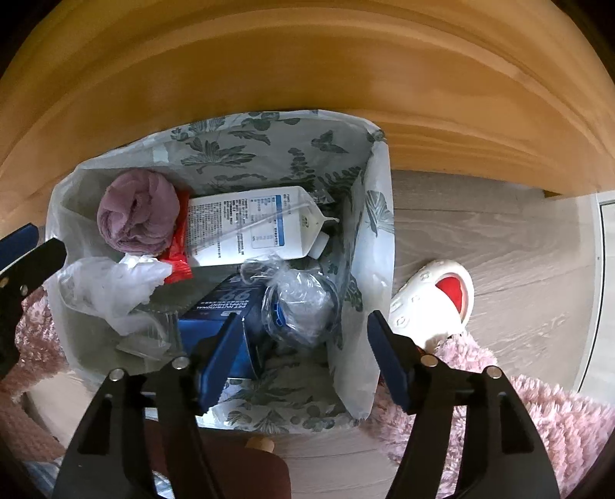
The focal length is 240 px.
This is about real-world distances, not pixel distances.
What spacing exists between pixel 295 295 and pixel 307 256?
45 millimetres

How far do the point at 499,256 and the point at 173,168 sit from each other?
1.562ft

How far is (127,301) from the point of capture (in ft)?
0.538

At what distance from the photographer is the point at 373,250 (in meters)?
0.115

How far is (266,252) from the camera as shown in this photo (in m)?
0.207

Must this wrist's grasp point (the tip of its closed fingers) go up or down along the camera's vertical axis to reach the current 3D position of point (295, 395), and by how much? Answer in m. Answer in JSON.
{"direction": "down", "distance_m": 0.068}

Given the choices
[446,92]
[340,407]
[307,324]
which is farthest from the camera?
[307,324]

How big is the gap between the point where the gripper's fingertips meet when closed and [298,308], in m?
0.069

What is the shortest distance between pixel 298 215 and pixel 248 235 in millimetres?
47

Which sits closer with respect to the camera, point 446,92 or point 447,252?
point 446,92

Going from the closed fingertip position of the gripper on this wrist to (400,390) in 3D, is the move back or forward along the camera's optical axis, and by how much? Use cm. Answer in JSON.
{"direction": "back", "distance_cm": 6.0}

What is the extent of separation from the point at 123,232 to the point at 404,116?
22.2cm

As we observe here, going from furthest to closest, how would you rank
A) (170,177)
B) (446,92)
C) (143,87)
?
(170,177)
(446,92)
(143,87)

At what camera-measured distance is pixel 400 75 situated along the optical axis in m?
0.086

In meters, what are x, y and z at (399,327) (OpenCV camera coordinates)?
(0.114, 0.090, 0.264)

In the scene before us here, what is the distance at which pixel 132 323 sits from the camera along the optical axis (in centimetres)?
16.6

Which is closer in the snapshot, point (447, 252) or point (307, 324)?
point (307, 324)

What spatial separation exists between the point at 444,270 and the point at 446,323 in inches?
2.81

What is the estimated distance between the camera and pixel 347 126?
0.120m

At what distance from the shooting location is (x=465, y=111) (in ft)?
0.352

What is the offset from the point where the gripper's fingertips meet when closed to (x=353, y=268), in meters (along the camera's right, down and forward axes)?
(0.025, -0.029, 0.001)

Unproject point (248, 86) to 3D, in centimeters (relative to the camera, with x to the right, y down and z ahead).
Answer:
(-2.9, -8.3, 9.4)

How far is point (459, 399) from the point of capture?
60 mm

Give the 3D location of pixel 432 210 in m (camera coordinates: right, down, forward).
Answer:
(0.188, -0.066, 0.312)

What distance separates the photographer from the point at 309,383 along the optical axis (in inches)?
6.63

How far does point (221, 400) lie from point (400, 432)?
149 millimetres

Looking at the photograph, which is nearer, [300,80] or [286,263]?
[300,80]
